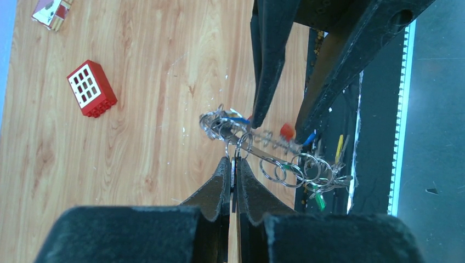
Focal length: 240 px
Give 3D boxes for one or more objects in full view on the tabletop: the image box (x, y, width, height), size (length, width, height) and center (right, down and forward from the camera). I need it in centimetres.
red toy block: [67, 60, 50, 58], [10.2, 7.0, 3.3], [-28.0, -8.3, 48.7] cm

